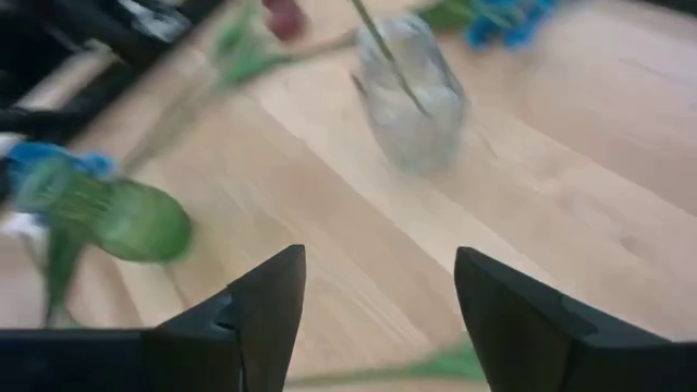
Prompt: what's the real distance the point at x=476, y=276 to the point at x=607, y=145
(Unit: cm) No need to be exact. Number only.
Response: 25

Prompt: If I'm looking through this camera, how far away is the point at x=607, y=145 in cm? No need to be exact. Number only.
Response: 27

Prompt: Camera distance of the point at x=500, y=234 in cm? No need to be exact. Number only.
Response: 27

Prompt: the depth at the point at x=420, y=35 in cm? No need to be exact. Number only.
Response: 21

